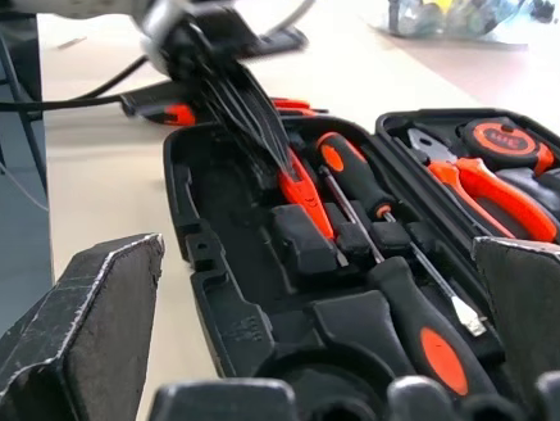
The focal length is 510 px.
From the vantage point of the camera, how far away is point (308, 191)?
292 millimetres

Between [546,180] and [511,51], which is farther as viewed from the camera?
[511,51]

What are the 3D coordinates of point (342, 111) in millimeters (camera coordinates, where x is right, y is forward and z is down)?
(54, 437, -85)

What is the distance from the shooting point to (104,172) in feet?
1.045

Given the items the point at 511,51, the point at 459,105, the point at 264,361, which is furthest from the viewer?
the point at 511,51

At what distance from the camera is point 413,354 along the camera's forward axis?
0.207 meters

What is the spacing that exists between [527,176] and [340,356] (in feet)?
0.718

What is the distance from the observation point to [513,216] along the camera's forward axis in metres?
0.303

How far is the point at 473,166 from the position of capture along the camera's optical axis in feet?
1.099

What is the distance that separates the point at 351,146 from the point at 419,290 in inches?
5.15

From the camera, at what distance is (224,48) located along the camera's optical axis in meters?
0.298

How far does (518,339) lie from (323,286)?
0.170 m

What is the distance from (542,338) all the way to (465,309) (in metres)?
0.169

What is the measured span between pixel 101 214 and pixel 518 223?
243 millimetres

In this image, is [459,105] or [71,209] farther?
[459,105]

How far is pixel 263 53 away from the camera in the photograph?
317 mm

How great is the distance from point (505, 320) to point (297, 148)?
24.9 cm

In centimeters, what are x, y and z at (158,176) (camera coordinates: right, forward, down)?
(-7.7, 32.3, -2.2)

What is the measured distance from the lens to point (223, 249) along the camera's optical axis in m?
0.245

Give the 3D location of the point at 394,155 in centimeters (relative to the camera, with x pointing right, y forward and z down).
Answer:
(7.6, 33.7, -3.6)

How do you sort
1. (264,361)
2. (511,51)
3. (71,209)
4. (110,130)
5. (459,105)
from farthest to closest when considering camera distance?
(511,51) > (459,105) > (110,130) > (71,209) > (264,361)

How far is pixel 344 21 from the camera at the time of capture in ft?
2.266
